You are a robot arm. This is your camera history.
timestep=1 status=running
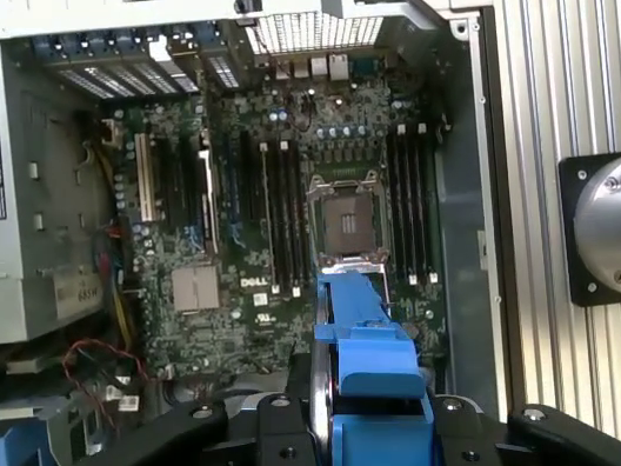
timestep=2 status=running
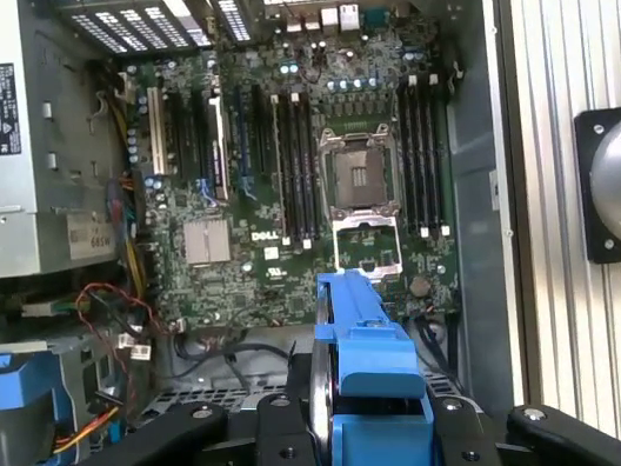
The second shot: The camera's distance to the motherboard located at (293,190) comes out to 0.469 m.
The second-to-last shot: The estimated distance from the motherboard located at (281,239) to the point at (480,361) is 0.215 m.
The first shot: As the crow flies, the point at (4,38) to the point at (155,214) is 0.198 m.
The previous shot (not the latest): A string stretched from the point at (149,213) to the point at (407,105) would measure 0.276 m.
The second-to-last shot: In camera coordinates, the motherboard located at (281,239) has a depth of 0.469 m.
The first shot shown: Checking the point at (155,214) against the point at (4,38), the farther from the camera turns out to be the point at (155,214).
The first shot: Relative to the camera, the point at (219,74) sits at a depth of 0.420 m.
